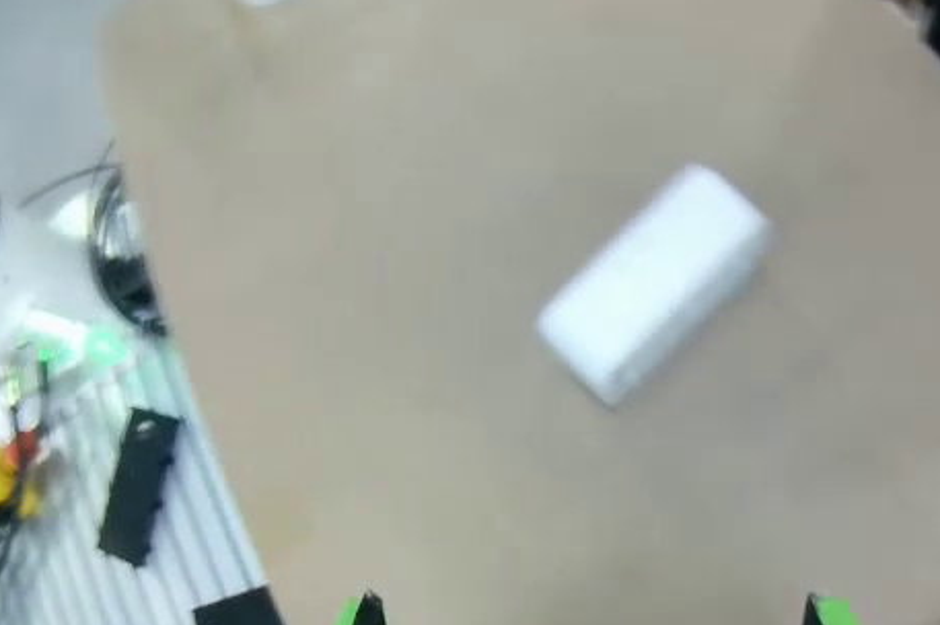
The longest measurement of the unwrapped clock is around 13.3 cm.
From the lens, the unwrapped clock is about 38.3 cm away.
